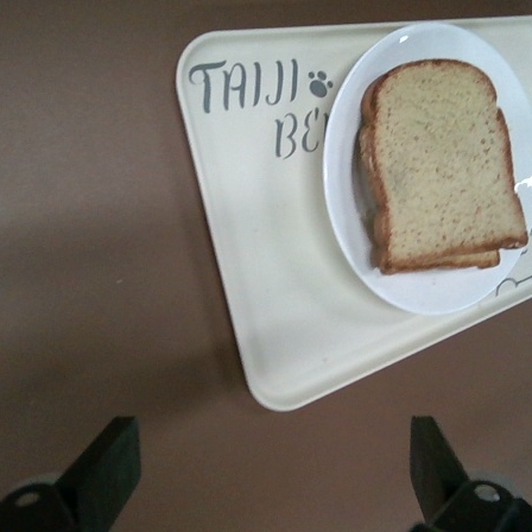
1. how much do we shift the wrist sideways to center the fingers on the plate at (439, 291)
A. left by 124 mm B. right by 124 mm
B
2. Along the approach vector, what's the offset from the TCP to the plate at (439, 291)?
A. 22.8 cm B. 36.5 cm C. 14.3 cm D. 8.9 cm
A
